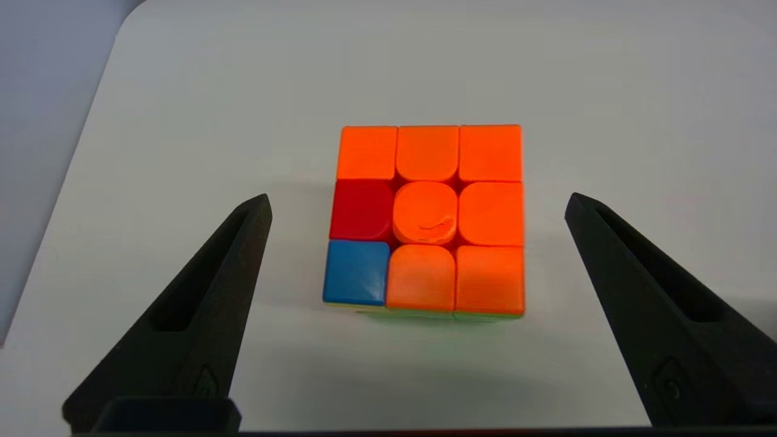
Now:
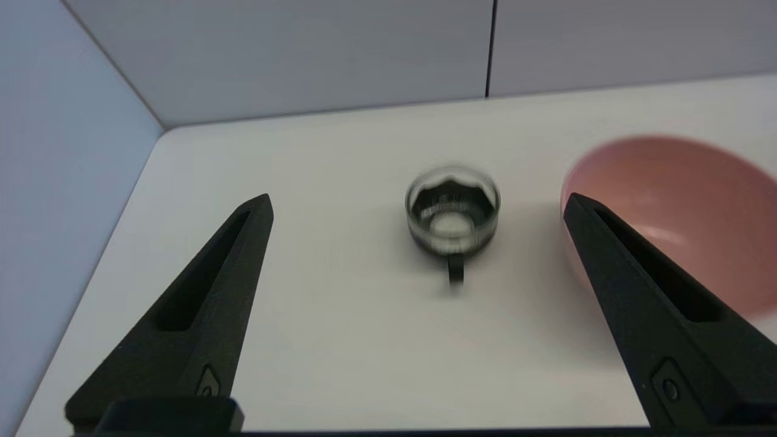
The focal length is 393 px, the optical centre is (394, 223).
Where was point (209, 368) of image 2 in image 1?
on the gripper
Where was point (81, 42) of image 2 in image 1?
out of view
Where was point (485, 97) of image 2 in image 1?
out of view
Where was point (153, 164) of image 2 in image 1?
[119, 75]
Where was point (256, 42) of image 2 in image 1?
out of view
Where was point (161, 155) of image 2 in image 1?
[132, 54]
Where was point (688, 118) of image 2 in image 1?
out of view
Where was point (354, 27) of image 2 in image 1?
out of view
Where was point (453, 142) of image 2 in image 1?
out of view
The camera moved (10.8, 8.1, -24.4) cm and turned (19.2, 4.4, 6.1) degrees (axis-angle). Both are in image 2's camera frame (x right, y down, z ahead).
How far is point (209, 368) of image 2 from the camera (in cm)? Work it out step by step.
Match in image 1: it moves with the camera, so can't triangulate
Depth by eye ≈ 7.3 cm
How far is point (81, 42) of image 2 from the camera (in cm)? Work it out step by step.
Match in image 1: out of view, so can't triangulate
Depth by eye ≈ 39.7 cm
